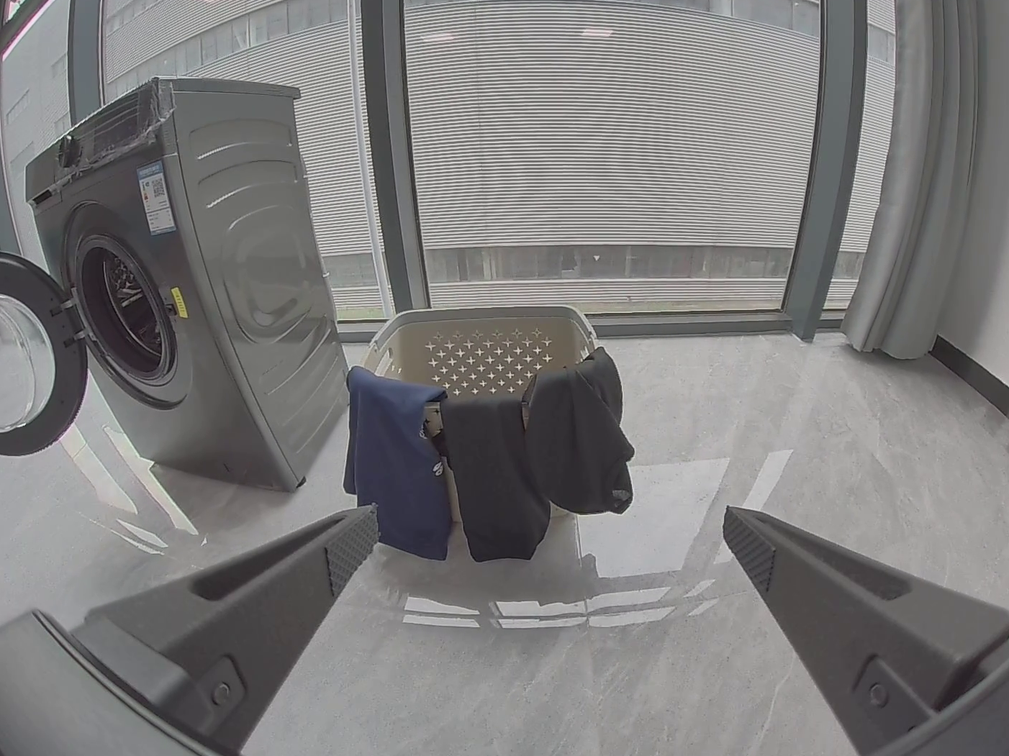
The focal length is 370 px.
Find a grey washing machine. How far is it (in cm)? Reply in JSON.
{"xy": [196, 261], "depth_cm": 46.0}
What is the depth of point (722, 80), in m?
1.021
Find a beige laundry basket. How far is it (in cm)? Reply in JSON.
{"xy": [482, 353], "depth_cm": 76.9}
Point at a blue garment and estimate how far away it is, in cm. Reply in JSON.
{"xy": [394, 464], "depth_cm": 50.5}
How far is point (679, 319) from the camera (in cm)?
135.6
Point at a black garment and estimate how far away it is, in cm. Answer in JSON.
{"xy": [542, 449], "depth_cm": 51.7}
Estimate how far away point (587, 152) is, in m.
1.134
